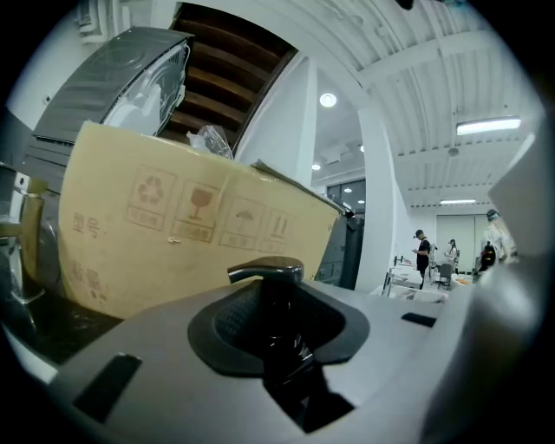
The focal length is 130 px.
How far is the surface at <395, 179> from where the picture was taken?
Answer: approximately 88.8 cm
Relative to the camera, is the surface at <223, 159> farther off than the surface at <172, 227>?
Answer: yes
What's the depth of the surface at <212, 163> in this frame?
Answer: approximately 14.7 cm
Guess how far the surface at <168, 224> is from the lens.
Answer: approximately 12.9 cm
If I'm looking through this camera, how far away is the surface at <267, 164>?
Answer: approximately 17.8 cm
